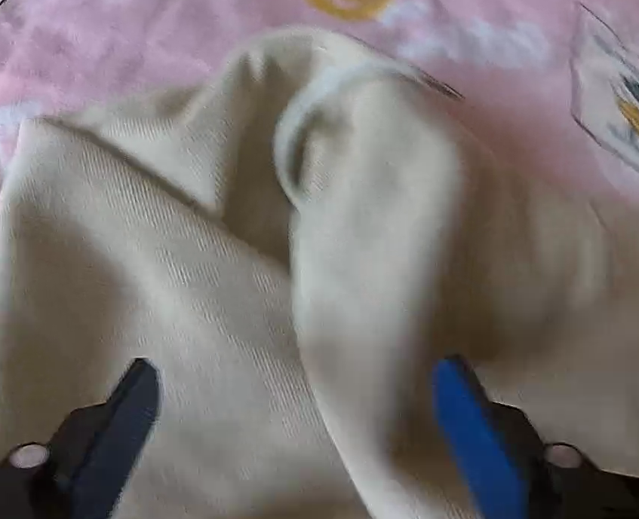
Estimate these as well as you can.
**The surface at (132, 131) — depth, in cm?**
Around 16.1 cm.

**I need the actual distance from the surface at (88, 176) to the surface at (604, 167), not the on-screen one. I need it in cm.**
About 33.0 cm apart.

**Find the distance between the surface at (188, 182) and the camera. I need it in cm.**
About 16.5 cm.

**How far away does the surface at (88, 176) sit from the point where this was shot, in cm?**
15.3 cm, roughly.

